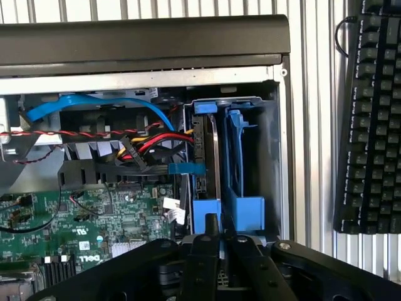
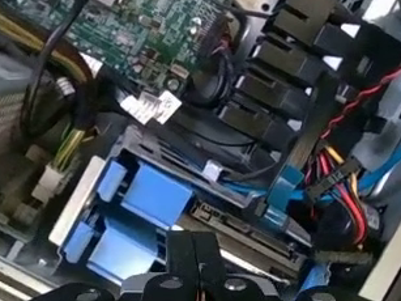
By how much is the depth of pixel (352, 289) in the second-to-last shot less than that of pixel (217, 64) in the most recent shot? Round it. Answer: 12 inches
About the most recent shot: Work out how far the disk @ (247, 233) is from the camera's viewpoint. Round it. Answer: around 10 inches
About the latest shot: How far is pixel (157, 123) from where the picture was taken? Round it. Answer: around 12 inches
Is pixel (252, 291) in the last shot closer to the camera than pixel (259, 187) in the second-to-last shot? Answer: yep
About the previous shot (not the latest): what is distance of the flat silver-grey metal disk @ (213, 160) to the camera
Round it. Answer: around 8 inches
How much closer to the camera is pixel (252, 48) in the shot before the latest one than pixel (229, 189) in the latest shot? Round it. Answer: 5 inches
